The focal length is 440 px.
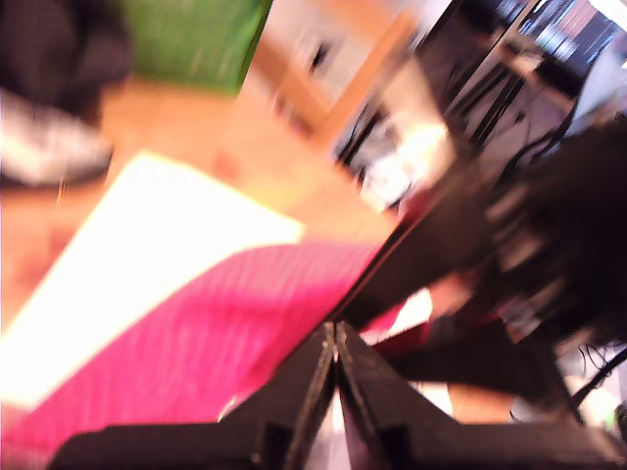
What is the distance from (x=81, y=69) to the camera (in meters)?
0.312

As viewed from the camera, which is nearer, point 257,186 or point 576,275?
point 576,275

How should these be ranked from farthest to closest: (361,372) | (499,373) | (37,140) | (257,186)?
(257,186) > (37,140) > (499,373) > (361,372)

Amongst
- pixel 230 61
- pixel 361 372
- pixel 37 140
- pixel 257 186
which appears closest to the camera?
pixel 361 372

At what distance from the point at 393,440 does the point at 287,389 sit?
1.25 inches

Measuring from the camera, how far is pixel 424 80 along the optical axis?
0.526 feet

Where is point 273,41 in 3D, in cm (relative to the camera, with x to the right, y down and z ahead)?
(-6.7, -28.6, 64.0)

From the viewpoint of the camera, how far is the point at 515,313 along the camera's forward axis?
0.475ft

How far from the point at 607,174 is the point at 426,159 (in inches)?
2.18

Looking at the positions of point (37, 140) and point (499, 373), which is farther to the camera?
point (37, 140)

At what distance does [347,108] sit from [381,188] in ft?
2.683

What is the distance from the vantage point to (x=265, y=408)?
3.30 inches

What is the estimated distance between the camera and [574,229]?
136 millimetres

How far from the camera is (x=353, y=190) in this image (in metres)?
0.528

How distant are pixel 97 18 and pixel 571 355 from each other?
38.0cm

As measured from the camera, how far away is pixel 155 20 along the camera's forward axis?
398 millimetres

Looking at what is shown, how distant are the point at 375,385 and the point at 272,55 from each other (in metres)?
0.634

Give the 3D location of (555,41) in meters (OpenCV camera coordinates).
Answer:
(1.166, -0.985, 2.203)

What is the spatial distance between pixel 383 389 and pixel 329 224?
36.2 cm

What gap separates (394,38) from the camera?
0.570 metres

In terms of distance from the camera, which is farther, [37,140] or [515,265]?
[37,140]

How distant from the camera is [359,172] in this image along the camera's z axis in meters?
1.407

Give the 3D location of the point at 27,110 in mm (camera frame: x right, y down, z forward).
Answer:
(-199, -89, 303)
